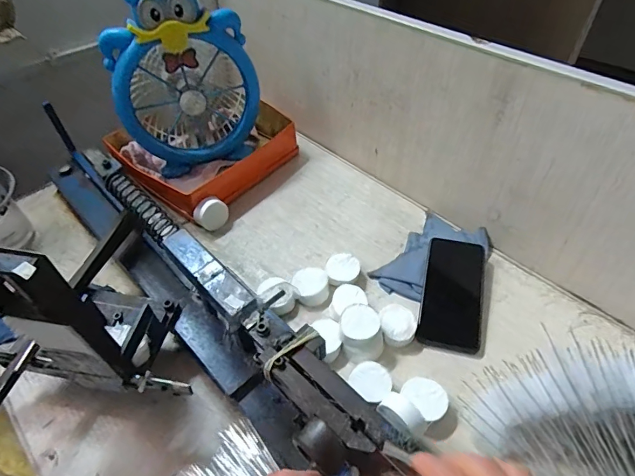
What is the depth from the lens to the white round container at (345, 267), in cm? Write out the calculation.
Edge pixels: (325, 269), (360, 269)
Real size parallel to the image plane ≈ 5.0 cm
Apparent size = 360 - 325 = 35 px
Focal length ≈ 420 px
Distance = focal length × real size / apparent size = 420 × 5.0 / 35 = 60.0 cm
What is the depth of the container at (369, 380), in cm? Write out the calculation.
Edge pixels: (356, 365), (386, 395)
Real size parallel to the image plane ≈ 4.9 cm
Apparent size = √((386 - 356)² + (395 - 365)²) = 42 px
Distance = focal length × real size / apparent size = 420 × 4.9 / 42 = 49.0 cm
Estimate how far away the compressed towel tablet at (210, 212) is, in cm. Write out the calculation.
Edge pixels: (198, 204), (225, 224)
Real size parallel to the image plane ≈ 5.4 cm
Apparent size = √((225 - 198)² + (224 - 204)²) = 34 px
Distance = focal length × real size / apparent size = 420 × 5.4 / 34 = 66.7 cm
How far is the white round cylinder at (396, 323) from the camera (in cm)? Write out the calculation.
Edge pixels: (397, 303), (397, 347)
Real size parallel to the image plane ≈ 5.5 cm
Apparent size = 347 - 303 = 44 px
Distance = focal length × real size / apparent size = 420 × 5.5 / 44 = 52.5 cm
